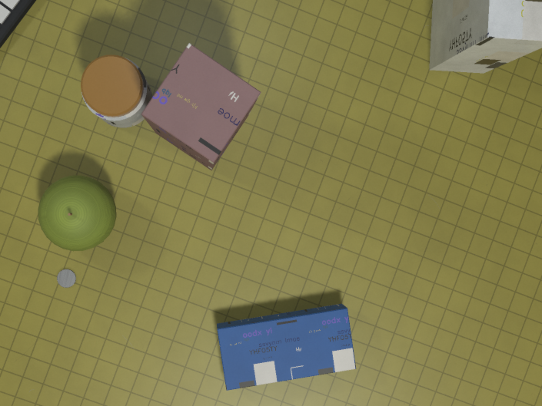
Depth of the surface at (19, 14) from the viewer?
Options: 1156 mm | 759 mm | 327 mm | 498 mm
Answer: 759 mm
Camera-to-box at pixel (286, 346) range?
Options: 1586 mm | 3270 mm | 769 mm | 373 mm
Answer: 769 mm
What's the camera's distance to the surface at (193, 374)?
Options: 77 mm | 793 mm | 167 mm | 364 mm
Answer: 793 mm
